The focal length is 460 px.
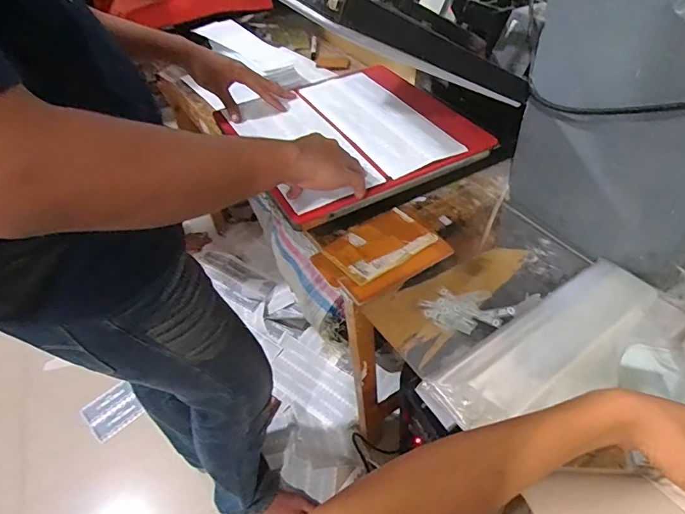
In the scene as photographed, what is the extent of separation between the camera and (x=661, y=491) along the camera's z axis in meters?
0.345

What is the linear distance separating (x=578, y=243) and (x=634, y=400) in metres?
0.430

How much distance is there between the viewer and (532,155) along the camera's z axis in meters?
0.758

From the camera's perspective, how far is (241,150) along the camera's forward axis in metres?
0.481

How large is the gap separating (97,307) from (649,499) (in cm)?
63.7

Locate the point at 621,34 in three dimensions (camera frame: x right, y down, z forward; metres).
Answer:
(0.349, -0.278, 0.541)

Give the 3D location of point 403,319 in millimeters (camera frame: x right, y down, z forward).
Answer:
(90, 91, 661)

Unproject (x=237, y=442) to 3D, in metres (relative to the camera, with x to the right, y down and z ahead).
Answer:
(-0.212, 0.378, 0.955)

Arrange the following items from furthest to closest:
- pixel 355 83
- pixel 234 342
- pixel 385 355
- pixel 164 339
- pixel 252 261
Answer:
pixel 252 261
pixel 385 355
pixel 355 83
pixel 234 342
pixel 164 339

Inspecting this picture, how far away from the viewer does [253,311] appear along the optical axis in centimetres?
167.8

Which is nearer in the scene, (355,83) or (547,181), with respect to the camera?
(547,181)

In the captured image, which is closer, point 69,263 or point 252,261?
point 69,263

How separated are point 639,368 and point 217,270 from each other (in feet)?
5.065

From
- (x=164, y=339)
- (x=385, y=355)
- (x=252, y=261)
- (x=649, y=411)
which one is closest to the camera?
(x=649, y=411)

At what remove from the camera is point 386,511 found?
318 millimetres

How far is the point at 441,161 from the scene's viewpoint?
2.410ft

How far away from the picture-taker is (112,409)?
1463 mm

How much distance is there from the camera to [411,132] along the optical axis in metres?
0.784

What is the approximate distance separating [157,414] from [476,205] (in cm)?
84.6

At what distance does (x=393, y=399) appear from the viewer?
45.12 inches

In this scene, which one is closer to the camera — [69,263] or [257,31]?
[69,263]

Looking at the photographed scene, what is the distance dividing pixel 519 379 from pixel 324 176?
345 millimetres

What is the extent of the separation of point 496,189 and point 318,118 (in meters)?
0.362
